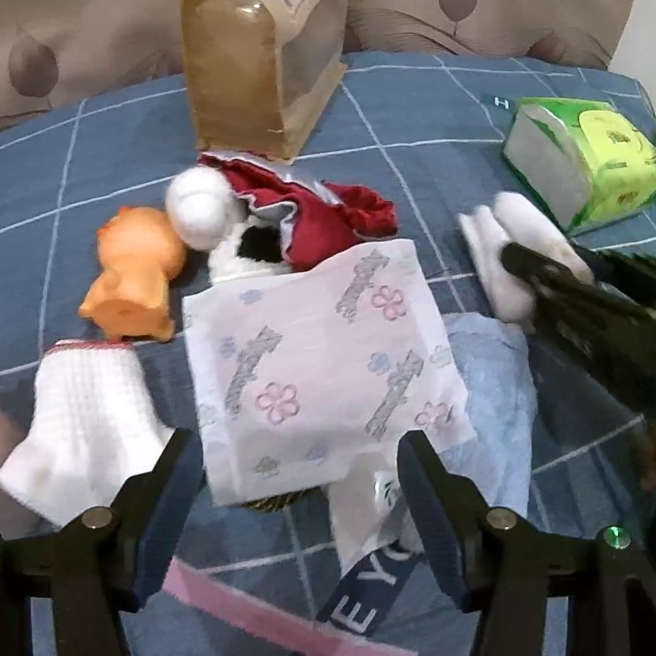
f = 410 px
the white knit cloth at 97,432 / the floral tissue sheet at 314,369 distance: 10cm
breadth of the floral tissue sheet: 10cm
